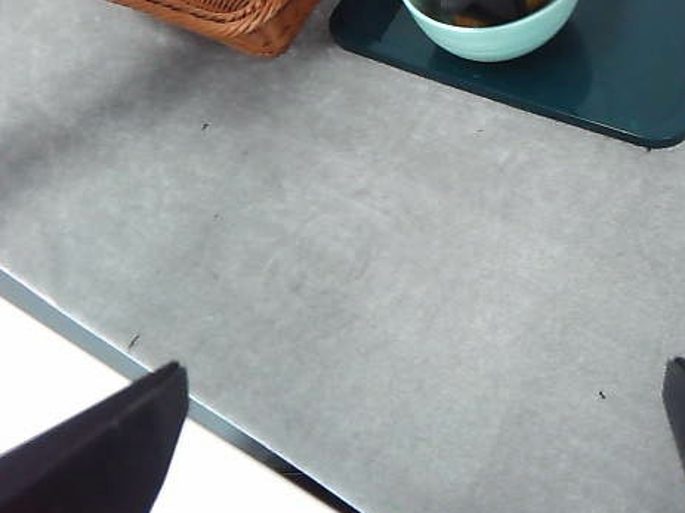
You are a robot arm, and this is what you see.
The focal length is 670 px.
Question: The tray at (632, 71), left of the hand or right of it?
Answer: Right.

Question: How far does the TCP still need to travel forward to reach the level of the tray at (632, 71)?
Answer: Something like 32.0 centimetres.

